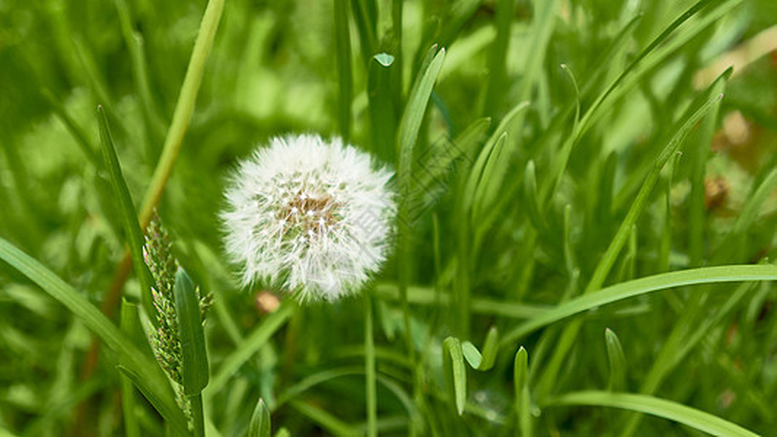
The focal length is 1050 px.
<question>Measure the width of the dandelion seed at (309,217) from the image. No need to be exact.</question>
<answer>0.04 meters.</answer>
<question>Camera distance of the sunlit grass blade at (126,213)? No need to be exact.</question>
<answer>0.24 meters.</answer>
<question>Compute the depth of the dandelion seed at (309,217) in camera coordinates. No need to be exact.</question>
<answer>0.26 meters.</answer>
